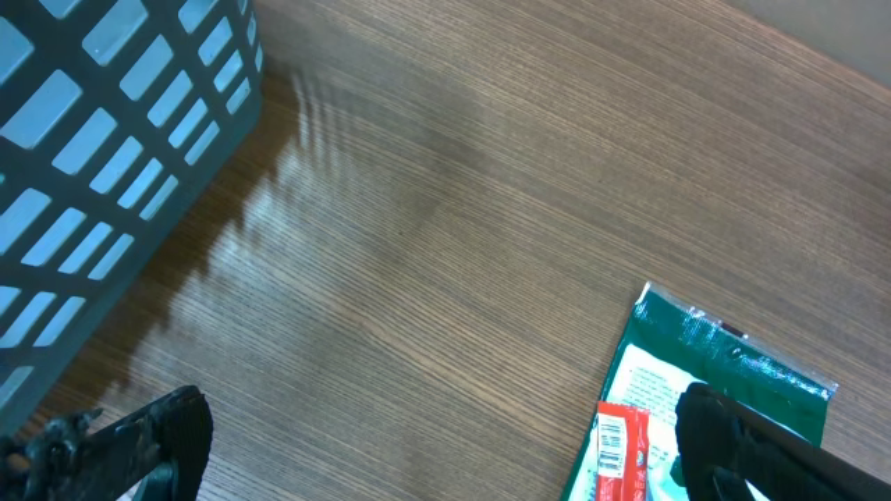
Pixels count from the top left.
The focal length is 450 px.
Question: To head to the green package, should the red packet move down or up in the image?
Answer: Up.

Question: Would the red packet need to be nudged right or left to be horizontally centred in the image?
Answer: Left.

Question: Looking at the image, is the green package to the left or to the right of the gripper's fingertips?
Answer: Right.

Question: gripper goes 7 centimetres forward, fingertips short of the green package? True or false?
Answer: True.

